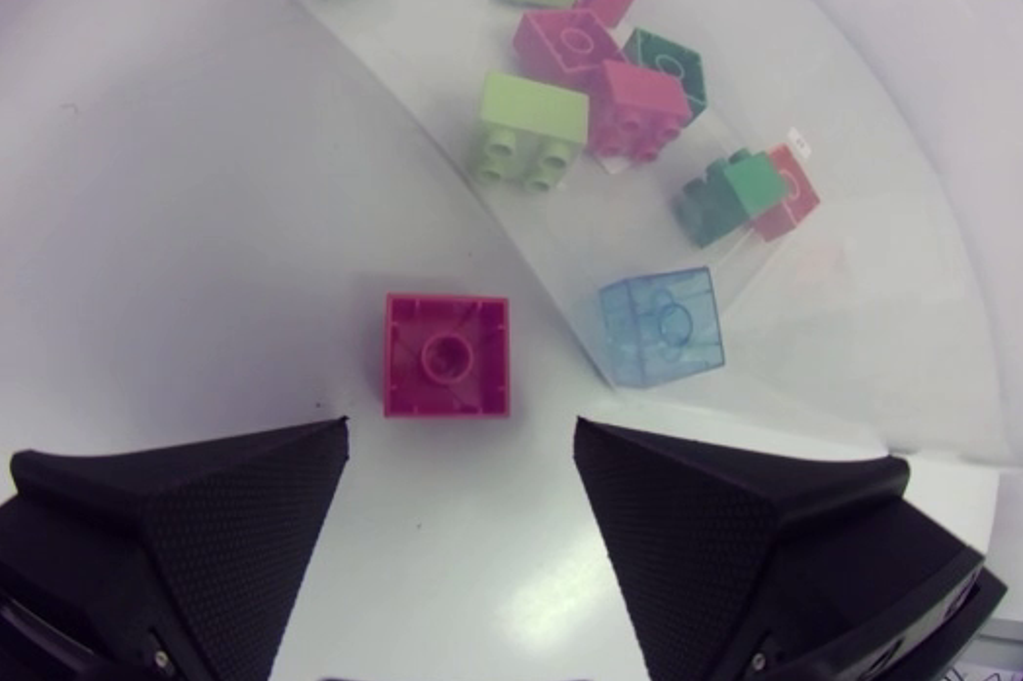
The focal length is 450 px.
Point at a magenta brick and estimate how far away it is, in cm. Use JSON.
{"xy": [448, 330], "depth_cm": 11.6}
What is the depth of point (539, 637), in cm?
11.9
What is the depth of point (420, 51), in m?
0.154
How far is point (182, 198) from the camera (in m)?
0.130
